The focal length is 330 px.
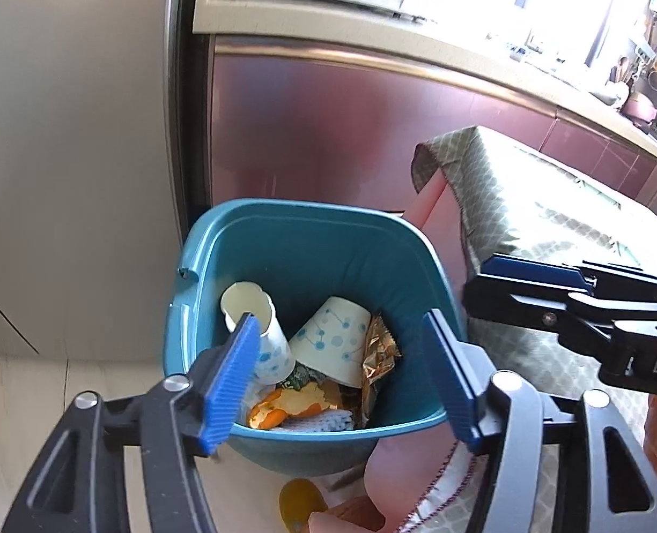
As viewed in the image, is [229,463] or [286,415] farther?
[229,463]

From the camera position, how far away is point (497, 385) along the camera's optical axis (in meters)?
0.072

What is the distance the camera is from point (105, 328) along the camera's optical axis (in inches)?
23.60

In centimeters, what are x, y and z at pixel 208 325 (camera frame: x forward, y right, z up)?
(23.9, -9.1, -4.7)

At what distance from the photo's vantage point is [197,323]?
19.9 cm

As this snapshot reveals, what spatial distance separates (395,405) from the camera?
0.904 ft

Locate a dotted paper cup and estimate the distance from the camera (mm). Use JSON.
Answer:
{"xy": [275, 356], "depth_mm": 267}

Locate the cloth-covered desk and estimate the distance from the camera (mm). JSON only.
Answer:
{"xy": [540, 209], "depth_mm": 258}

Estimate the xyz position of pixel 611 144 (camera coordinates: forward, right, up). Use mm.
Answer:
(687, 877, 351)

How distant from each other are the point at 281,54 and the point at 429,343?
16.71 inches

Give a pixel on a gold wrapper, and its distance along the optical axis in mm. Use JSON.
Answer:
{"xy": [379, 354], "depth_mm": 295}

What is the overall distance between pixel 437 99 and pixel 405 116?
0.066 metres

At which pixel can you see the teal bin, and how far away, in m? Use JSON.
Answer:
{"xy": [315, 257], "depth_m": 0.312}

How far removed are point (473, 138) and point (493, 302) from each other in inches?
12.52

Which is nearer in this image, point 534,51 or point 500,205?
point 500,205

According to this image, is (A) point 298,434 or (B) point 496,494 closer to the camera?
(B) point 496,494

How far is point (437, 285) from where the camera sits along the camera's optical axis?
0.852 feet

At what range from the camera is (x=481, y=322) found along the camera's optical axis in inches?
8.17

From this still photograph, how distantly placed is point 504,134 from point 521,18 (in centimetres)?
73.5

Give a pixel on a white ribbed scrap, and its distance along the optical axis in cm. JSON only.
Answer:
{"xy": [320, 421], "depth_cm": 28.1}

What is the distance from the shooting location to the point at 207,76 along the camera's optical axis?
0.379 meters

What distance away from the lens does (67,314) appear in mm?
536
